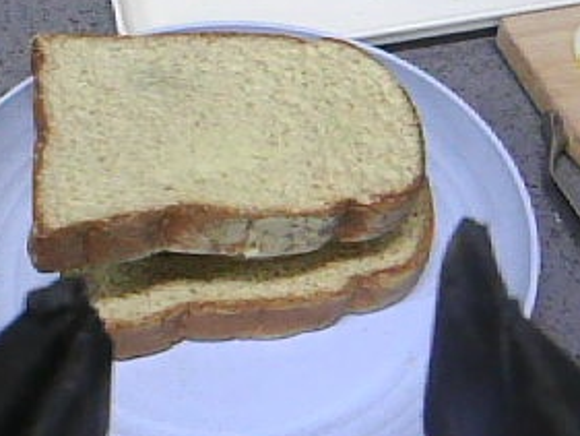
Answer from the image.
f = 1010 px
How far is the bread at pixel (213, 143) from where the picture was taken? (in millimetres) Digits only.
354
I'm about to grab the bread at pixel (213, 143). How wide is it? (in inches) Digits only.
5.4
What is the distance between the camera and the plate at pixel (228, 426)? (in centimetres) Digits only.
33.8
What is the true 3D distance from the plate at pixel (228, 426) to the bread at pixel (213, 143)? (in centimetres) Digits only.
9.5
